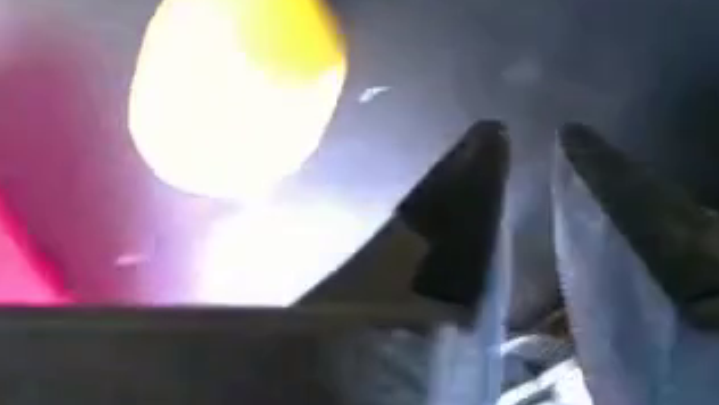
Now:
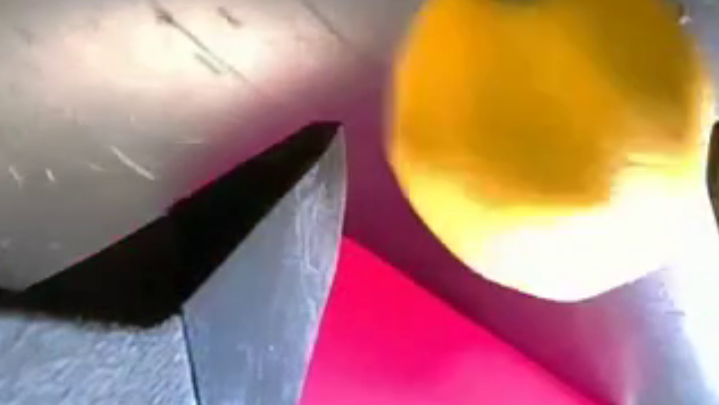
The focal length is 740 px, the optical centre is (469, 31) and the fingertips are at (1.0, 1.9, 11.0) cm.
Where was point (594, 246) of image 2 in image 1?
[234, 135]
